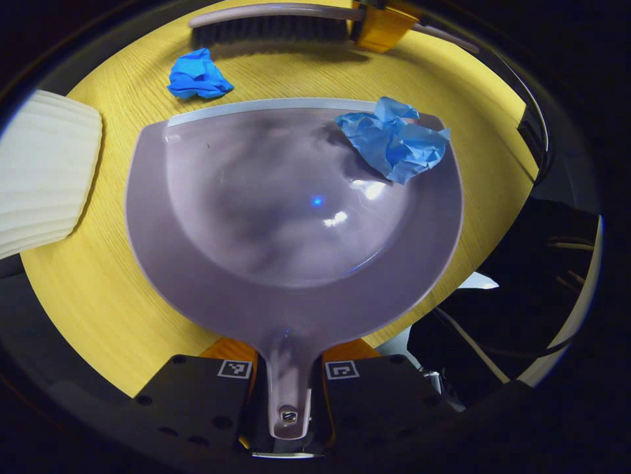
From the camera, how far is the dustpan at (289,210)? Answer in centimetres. 13.4
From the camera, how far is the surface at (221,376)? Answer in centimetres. 5.9
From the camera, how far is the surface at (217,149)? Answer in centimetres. 12.3
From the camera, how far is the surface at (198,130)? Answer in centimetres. 11.6
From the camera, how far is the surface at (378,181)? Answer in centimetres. 13.8
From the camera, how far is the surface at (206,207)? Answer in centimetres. 12.7
